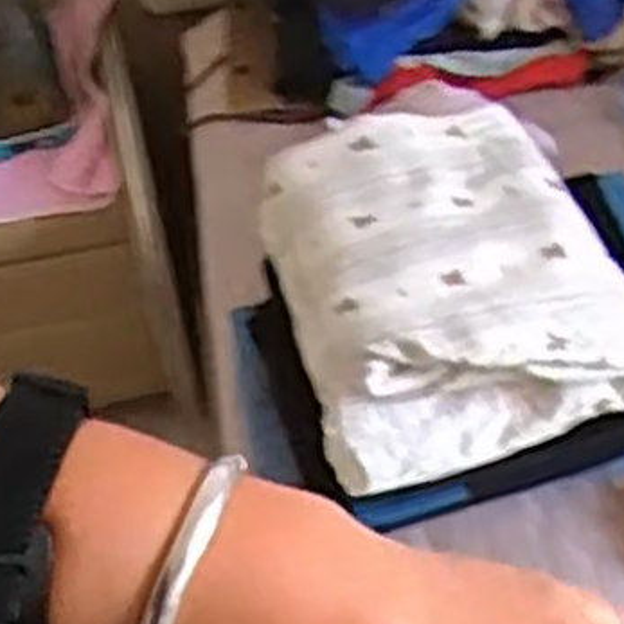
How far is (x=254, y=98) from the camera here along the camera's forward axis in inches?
50.83

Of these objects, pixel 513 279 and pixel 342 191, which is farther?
pixel 342 191

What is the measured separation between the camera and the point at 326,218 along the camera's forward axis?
91.1 cm

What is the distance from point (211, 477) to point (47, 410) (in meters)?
0.055

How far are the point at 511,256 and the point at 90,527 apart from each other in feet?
1.860

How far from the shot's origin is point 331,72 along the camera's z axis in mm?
1230

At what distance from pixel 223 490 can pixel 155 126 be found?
1183 mm

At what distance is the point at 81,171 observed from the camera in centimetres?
150.0

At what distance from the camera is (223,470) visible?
362 millimetres

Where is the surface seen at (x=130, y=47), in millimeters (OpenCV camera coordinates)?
(-209, -306, 1556)

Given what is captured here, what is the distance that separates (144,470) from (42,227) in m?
1.161

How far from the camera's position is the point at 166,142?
4.901 feet

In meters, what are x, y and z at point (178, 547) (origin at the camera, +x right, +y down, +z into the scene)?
(-0.036, 0.063, 0.348)

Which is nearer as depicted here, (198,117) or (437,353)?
(437,353)

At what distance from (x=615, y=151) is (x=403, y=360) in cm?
45.5

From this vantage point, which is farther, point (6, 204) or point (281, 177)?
point (6, 204)

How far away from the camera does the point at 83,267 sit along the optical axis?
149.4 centimetres

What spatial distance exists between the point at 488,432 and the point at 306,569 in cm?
49.5

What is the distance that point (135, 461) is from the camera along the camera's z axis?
354 mm

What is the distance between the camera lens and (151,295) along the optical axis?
4.924 feet

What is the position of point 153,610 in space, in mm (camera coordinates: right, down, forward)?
(-42, 80, 347)

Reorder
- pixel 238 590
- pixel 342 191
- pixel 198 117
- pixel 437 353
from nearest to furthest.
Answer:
pixel 238 590
pixel 437 353
pixel 342 191
pixel 198 117

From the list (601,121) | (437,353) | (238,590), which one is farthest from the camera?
(601,121)
